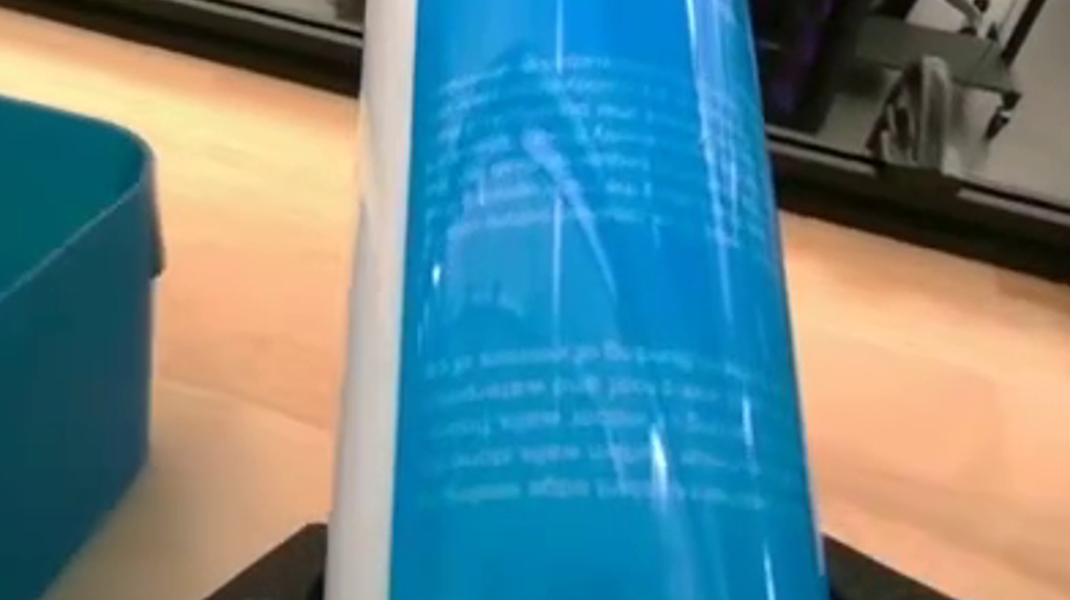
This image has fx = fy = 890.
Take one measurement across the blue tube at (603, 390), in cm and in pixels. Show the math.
Real span ≈ 4.1 cm
Opposite edges: (348, 390), (795, 390)
Apparent span = 795 − 348 = 447 px
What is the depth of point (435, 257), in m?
0.080
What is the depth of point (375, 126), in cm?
9.0
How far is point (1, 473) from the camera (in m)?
0.155
